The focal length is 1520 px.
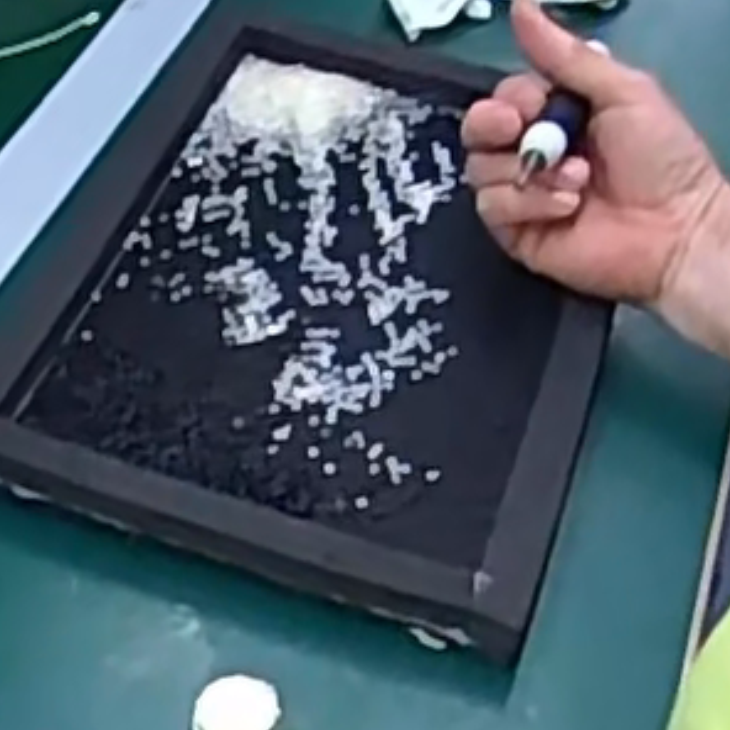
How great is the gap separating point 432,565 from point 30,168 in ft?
0.941

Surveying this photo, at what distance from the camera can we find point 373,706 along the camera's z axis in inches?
19.80

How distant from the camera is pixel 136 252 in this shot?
62.8 cm

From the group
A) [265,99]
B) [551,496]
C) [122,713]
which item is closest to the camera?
[122,713]

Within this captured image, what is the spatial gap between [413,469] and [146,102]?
256mm

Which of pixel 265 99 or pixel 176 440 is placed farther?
pixel 265 99

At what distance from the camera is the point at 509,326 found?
617 millimetres

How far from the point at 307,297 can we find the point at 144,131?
13.2 cm

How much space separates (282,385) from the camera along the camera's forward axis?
0.585 meters

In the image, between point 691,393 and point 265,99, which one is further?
point 265,99

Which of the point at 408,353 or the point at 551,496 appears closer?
the point at 551,496

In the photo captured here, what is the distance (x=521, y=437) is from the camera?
0.570m

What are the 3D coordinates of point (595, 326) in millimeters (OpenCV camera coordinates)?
(92, -15, 612)

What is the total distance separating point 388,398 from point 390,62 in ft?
0.747

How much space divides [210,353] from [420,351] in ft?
0.274

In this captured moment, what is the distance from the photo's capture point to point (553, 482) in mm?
555

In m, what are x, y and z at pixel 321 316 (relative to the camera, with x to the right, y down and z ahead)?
(-0.018, -0.020, 0.614)

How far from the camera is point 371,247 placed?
0.649 metres

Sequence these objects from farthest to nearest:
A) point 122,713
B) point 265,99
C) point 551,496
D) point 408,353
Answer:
1. point 265,99
2. point 408,353
3. point 551,496
4. point 122,713

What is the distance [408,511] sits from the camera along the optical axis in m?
0.543

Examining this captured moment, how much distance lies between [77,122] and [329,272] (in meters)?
0.159

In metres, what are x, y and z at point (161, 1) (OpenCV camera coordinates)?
(-0.106, -0.190, 0.787)

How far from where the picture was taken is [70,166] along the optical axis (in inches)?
26.82
